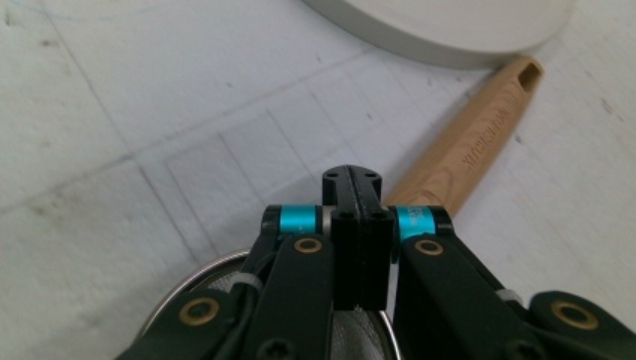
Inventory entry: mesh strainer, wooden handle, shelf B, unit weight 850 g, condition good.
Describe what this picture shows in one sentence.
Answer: A black gripper with teal parts is above a metal mesh strainer and a wooden handle, on a white surface with faint drawn lines and a pale round item at the top.
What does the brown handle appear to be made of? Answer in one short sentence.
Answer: It appears to be made of wood.
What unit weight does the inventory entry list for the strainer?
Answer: 850 g
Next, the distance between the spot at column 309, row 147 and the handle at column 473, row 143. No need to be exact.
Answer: 65 mm
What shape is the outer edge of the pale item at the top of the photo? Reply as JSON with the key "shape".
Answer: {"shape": "round"}
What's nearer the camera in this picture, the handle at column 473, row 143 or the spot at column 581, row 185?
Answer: the handle at column 473, row 143
